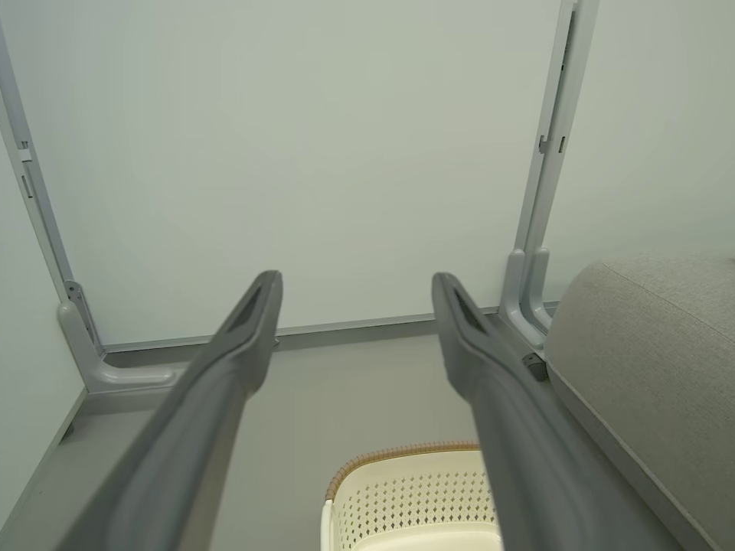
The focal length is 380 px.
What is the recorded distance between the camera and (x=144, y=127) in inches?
23.72

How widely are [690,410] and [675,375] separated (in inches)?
1.70

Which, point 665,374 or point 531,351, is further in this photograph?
point 531,351

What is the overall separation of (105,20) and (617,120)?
3.224ft

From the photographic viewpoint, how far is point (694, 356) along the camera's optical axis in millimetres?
468

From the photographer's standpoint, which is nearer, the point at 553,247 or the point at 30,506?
the point at 30,506

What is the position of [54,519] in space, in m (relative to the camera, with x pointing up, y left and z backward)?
(-0.371, 0.471, -0.525)

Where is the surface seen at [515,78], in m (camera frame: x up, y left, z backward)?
(0.381, -0.286, -0.722)

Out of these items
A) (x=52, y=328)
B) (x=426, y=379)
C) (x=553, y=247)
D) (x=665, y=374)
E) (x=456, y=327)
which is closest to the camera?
(x=456, y=327)

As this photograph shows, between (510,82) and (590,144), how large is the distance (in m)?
0.245

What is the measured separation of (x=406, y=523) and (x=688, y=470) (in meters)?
0.362

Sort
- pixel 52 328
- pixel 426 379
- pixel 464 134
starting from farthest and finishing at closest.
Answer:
pixel 426 379
pixel 464 134
pixel 52 328

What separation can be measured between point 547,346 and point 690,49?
70.1cm

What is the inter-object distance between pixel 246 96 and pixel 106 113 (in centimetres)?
23.3

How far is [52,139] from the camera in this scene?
57.2 cm

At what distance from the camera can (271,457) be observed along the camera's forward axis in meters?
0.647

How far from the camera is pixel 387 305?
88.4cm

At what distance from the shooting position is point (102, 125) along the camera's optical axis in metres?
0.584

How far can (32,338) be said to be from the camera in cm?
51.4

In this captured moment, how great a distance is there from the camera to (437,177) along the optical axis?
774 millimetres

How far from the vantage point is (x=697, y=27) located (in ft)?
2.484

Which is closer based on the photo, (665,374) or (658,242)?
(665,374)

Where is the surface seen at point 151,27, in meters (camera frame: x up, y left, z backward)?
(0.388, 0.337, -0.543)
